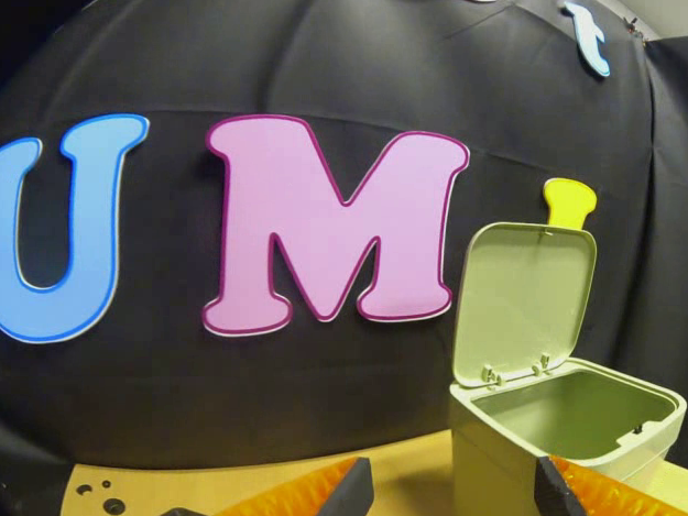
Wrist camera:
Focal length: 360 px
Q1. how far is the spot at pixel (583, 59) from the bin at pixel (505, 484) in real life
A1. Roughly 93.3 centimetres in a straight line.

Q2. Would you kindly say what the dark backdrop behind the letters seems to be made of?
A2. It seems to be made of black fabric.

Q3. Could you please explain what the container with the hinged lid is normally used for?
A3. It is normally used for holding rubbish or storing small items.

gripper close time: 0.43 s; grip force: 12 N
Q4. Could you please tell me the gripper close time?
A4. 0.43 s

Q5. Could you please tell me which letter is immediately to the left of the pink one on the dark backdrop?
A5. A blue U

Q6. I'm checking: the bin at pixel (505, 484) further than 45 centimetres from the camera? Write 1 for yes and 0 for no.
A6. 0

